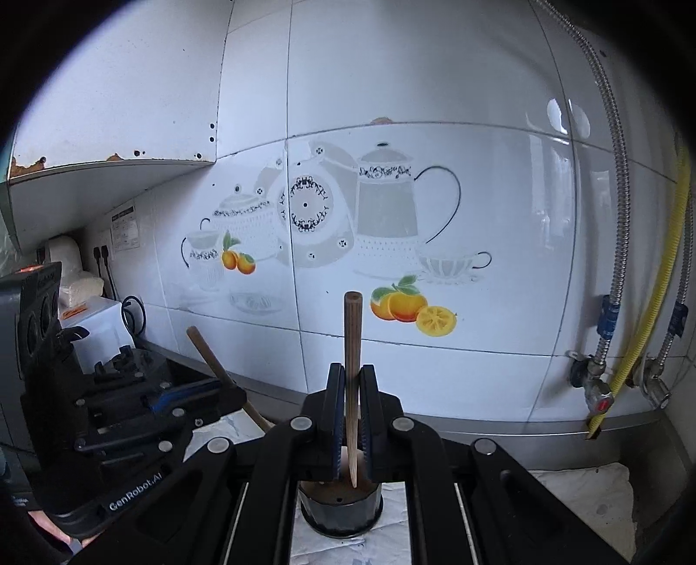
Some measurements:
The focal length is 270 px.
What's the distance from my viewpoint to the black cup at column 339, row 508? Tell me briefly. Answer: Its depth is about 21.8 centimeters.
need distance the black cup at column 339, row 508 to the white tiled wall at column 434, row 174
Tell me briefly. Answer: My estimate is 36.2 centimeters.
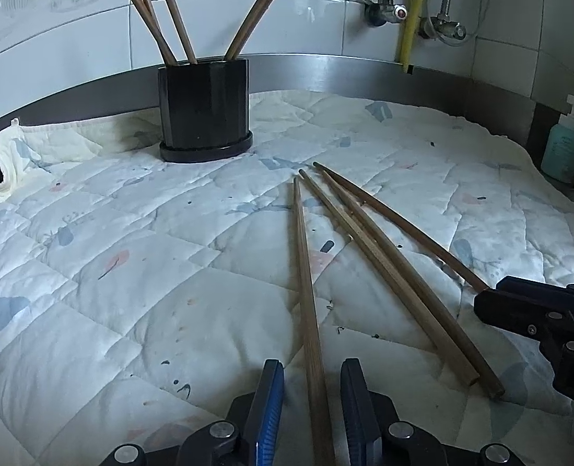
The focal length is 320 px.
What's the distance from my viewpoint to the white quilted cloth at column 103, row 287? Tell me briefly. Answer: Its depth is about 16.8 centimeters.
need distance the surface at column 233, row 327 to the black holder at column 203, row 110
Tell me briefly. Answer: My estimate is 25.6 centimeters.
